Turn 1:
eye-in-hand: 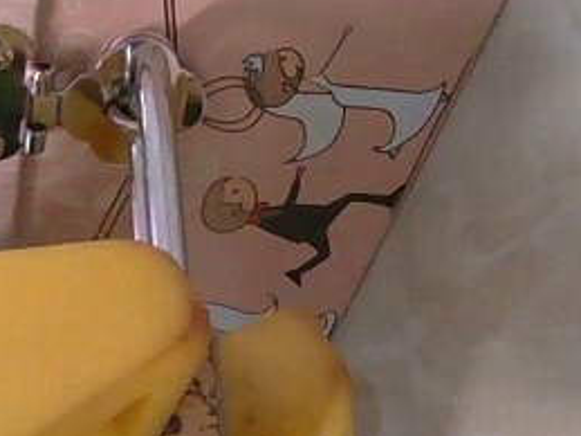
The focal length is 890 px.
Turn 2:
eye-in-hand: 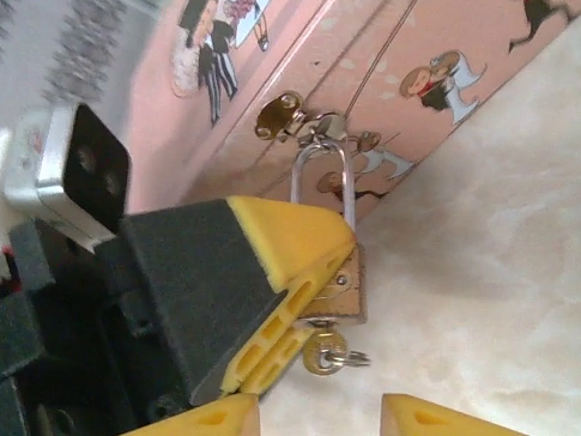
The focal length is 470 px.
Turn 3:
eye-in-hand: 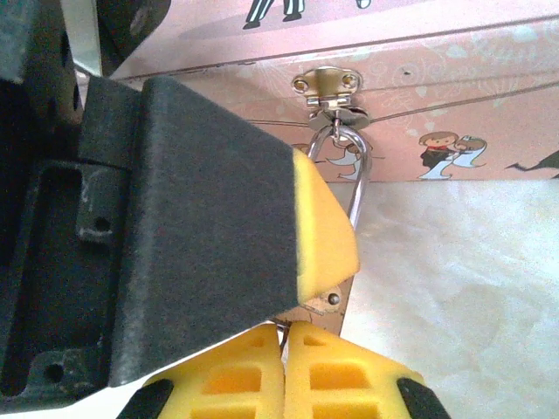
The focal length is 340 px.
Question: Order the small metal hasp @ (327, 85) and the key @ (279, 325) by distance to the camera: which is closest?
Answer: The key

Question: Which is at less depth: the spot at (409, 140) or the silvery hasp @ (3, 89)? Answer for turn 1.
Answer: The silvery hasp @ (3, 89)

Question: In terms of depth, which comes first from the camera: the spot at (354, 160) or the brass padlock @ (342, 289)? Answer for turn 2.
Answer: The brass padlock @ (342, 289)

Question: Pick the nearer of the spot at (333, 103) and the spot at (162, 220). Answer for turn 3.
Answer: The spot at (162, 220)

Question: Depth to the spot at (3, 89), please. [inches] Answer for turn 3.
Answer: 1.9 inches

